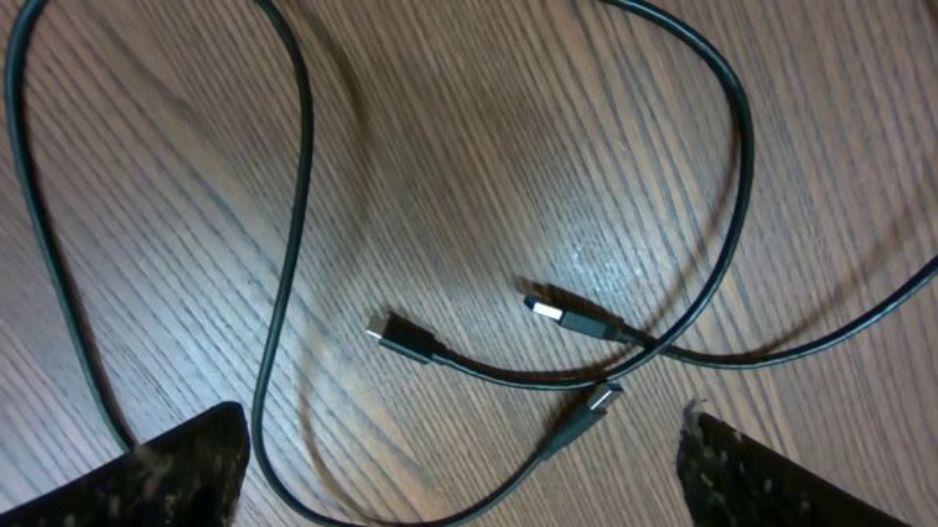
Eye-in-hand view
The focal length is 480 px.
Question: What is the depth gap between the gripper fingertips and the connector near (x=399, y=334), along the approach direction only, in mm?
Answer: 93 millimeters.

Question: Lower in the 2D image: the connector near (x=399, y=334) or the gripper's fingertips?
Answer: The gripper's fingertips.

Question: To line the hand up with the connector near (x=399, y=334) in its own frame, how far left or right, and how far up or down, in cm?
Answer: Left: 2.9 centimeters, down: 4.0 centimeters.

